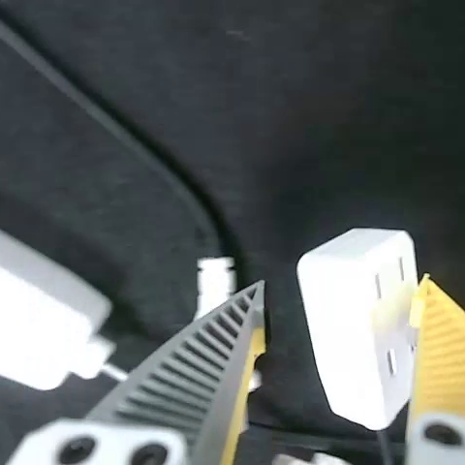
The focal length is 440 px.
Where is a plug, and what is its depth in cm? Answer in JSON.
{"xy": [357, 280], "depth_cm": 10.4}
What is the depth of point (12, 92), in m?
0.123
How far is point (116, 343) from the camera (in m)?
0.143
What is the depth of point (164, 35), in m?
0.119
